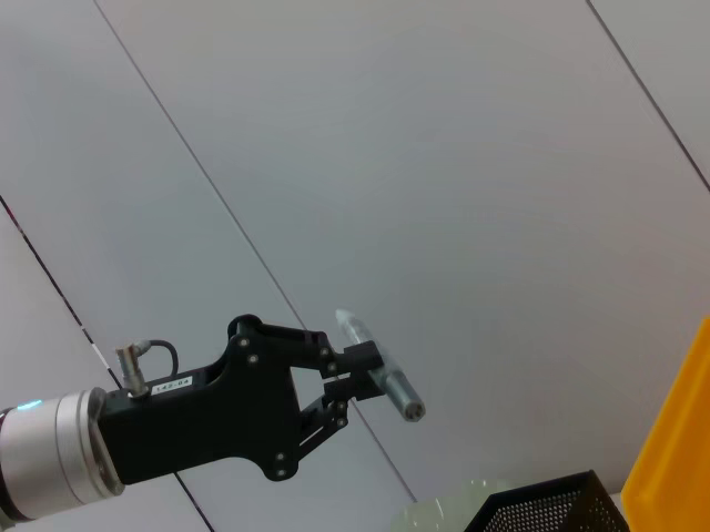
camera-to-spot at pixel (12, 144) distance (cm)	89.6
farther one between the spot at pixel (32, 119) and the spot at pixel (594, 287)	spot at pixel (32, 119)
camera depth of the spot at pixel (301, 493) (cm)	81.9
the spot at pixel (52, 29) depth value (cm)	76.3
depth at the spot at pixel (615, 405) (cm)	53.2
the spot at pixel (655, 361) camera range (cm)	50.1
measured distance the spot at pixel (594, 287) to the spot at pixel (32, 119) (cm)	70.8
